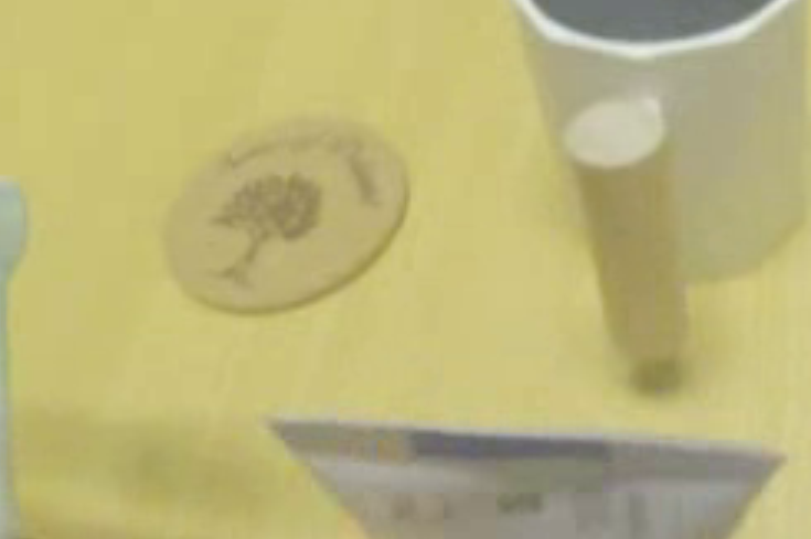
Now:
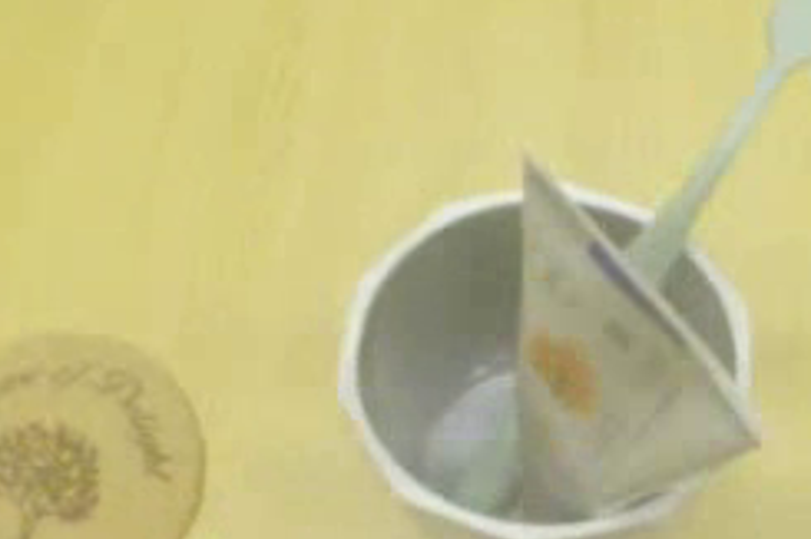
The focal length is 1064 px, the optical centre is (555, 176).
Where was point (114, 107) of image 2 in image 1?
out of view
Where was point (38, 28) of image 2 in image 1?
out of view
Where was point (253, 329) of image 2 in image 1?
[460, 107]
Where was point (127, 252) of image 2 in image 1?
[362, 69]
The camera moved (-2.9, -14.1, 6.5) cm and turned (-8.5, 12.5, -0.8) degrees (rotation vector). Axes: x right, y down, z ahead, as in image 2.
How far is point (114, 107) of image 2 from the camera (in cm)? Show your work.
Same point in image 1: out of view, so can't triangulate
Depth by eye ~ 36.7 cm
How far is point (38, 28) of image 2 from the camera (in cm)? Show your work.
Same point in image 1: out of view, so can't triangulate
Depth by eye ~ 39.3 cm
